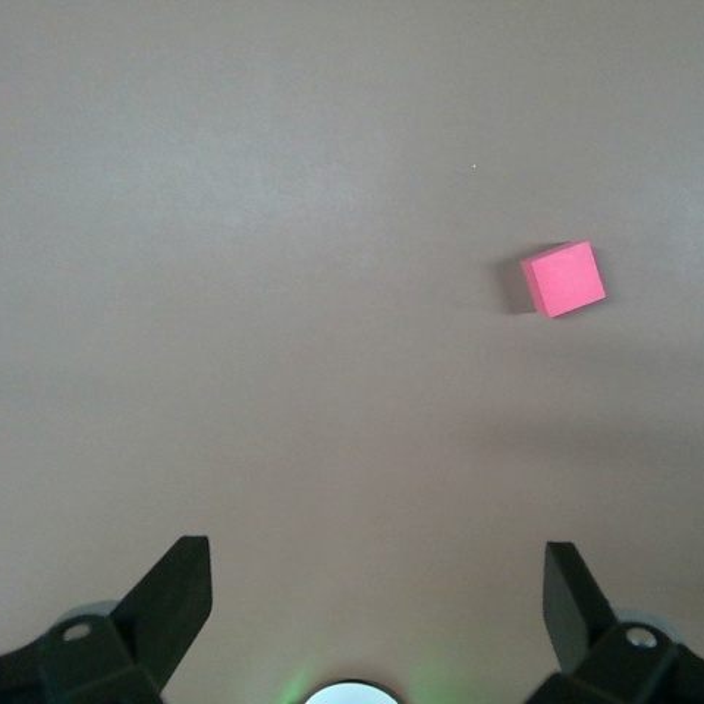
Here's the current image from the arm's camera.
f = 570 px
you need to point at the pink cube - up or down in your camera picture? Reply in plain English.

Up, in its own frame.

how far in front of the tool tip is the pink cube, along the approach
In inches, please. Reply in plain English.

The pink cube: 16.0 inches.

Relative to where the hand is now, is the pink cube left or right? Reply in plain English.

That's right.

